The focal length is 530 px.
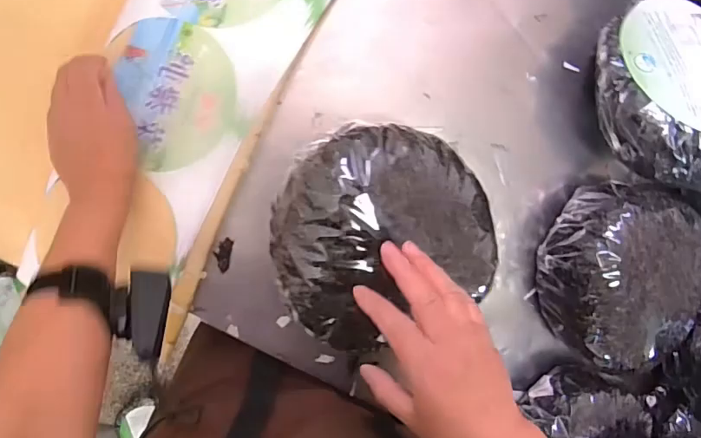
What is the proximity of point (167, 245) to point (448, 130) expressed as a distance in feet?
0.948

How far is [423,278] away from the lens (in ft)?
1.177

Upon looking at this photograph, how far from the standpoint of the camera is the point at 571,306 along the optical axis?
491 millimetres

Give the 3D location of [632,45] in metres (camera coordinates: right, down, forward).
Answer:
(0.278, -0.171, 0.448)

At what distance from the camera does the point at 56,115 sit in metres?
0.375

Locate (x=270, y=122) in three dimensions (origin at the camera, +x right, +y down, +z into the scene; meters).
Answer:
(-0.073, -0.091, 0.489)

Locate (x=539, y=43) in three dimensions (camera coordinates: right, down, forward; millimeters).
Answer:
(205, -187, 521)

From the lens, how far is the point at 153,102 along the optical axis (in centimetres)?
44.1

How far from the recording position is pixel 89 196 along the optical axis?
374 mm

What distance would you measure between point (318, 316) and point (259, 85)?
0.206 metres

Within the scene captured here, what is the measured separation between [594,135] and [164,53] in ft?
1.495

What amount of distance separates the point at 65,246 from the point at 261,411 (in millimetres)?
230

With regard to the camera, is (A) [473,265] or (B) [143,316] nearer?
(B) [143,316]

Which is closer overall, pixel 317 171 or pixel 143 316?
pixel 143 316

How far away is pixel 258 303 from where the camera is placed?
1.692 feet

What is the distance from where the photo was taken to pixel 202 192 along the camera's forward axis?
0.459 m

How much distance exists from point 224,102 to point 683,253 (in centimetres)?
47.5

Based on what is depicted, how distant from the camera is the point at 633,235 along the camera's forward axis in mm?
463

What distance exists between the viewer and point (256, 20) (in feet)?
1.464

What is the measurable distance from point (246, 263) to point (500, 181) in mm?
274
